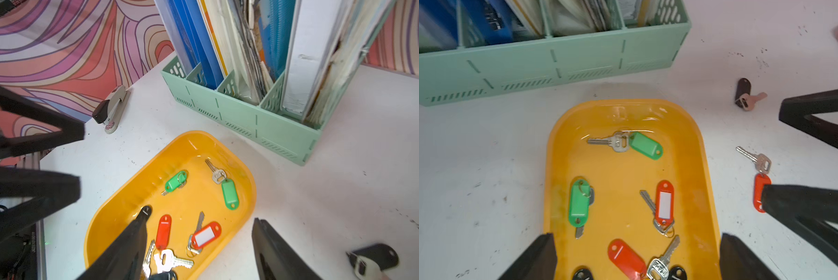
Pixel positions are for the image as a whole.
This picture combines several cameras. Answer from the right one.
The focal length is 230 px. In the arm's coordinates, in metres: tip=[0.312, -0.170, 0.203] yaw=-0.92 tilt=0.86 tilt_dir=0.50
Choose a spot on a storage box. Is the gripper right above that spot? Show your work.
Storage box: pixel (626, 103)
Spot straight below the gripper: (607, 228)
Gap right in the image ≈ 0.012 m
Gap up in the image ≈ 0.122 m
Image right, in the arm's axes = (cos(yaw), sin(yaw)) = (cos(-0.92), sin(-0.92)) = (0.606, -0.796)
Image up, in the arm's axes = (-sin(yaw), cos(yaw)) = (0.796, 0.606)
Move = gap right × image right + gap up × image up = 0.012 × (0.606, -0.796) + 0.122 × (0.796, 0.606) = (0.104, 0.064) m
New position = tip + move = (0.312, -0.170) + (0.104, 0.064) = (0.416, -0.106) m
Distance to move = √(0.104² + 0.064²) = 0.122 m
Lined up (within 0.02 m)? 0.122 ≥ 0.02, so no
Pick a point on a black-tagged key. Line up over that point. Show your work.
Black-tagged key: pixel (742, 91)
Spot straight below the gripper: (607, 228)
Gap right in the image ≈ 0.204 m
Gap up in the image ≈ 0.182 m
Image right, in the arm's axes = (cos(yaw), sin(yaw)) = (cos(-0.92), sin(-0.92)) = (0.606, -0.796)
Image up, in the arm's axes = (-sin(yaw), cos(yaw)) = (0.796, 0.606)
Move = gap right × image right + gap up × image up = 0.204 × (0.606, -0.796) + 0.182 × (0.796, 0.606) = (0.268, -0.052) m
New position = tip + move = (0.312, -0.170) + (0.268, -0.052) = (0.580, -0.222) m
Distance to move = √(0.268² + (-0.052)²) = 0.273 m
Lined up before moving (within 0.02 m)? 0.273 ≥ 0.02, so no
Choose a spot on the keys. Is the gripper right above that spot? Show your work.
Keys: pixel (663, 203)
Spot straight below the gripper: (607, 228)
Gap right in the image ≈ 0.068 m
Gap up in the image ≈ 0.027 m
Image right, in the arm's axes = (cos(yaw), sin(yaw)) = (cos(-0.92), sin(-0.92)) = (0.606, -0.796)
Image up, in the arm's axes = (-sin(yaw), cos(yaw)) = (0.796, 0.606)
Move = gap right × image right + gap up × image up = 0.068 × (0.606, -0.796) + 0.027 × (0.796, 0.606) = (0.063, -0.038) m
New position = tip + move = (0.312, -0.170) + (0.063, -0.038) = (0.375, -0.208) m
Distance to move = √(0.063² + (-0.038)²) = 0.074 m
Lined up (within 0.02 m)? 0.074 ≥ 0.02, so no
